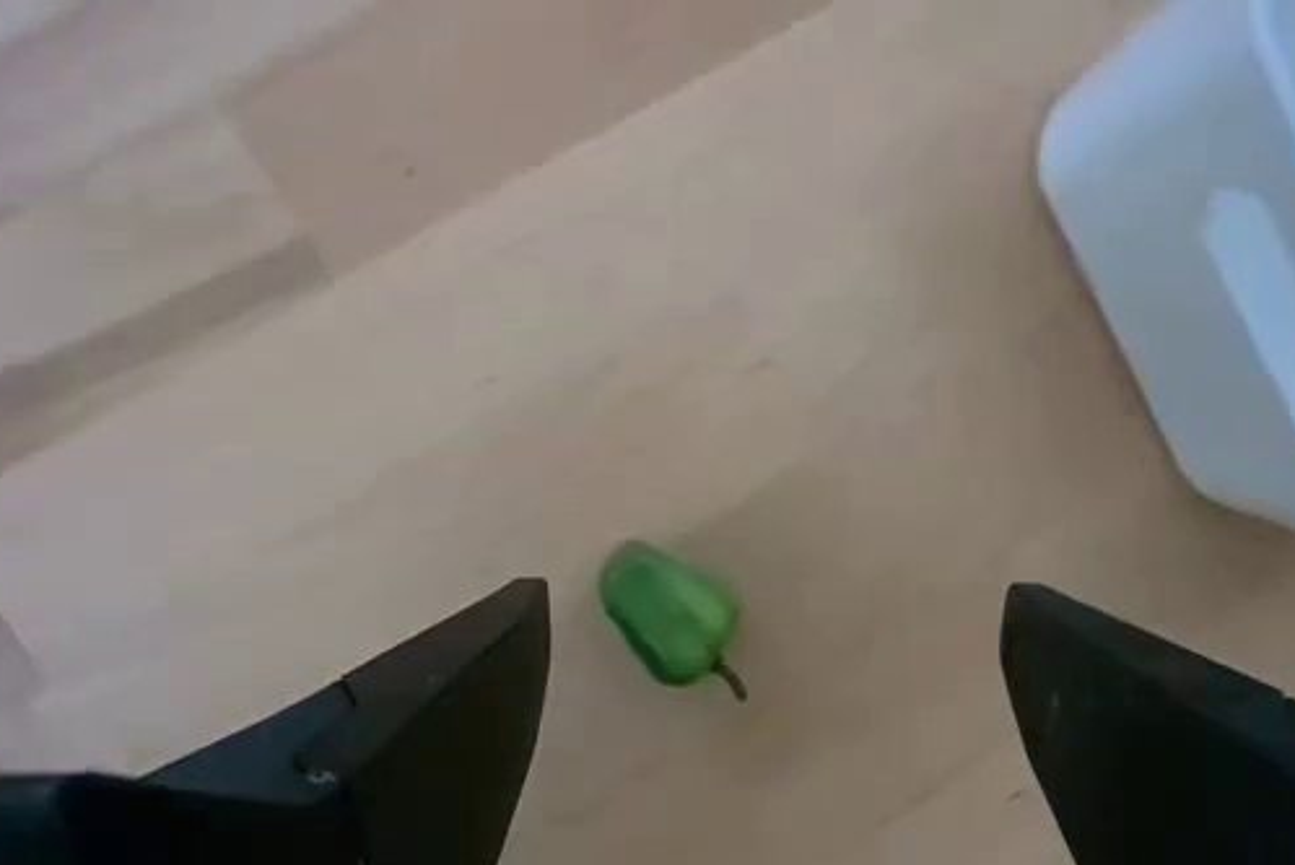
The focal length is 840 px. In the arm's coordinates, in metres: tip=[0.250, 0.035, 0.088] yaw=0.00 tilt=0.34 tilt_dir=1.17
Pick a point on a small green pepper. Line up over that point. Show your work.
Small green pepper: at (668, 616)
Where the gripper would land: (659, 536)
Gap right in the picture: about 0.000 m
Gap up in the picture: about -0.017 m
Picture right, in the arm's axes = (cos(yaw), sin(yaw)) = (cos(0.00), sin(0.00)) = (1.000, 0.000)
Picture up, in the arm's axes = (-sin(yaw), cos(yaw)) = (0.000, 1.000)
Move = gap right * picture right + gap up * picture up = 0.000 * (1.000, 0.000) + (-0.017) * (0.000, 1.000) = (0.000, -0.017) m
New position = tip + move = (0.250, 0.035) + (0.000, -0.017) = (0.250, 0.018) m
Distance to move = sqrt(0.000^2 + (-0.017)^2) = 0.017 m
Lined up before moving (within 0.02 m)? 0.017 < 0.02, so yes
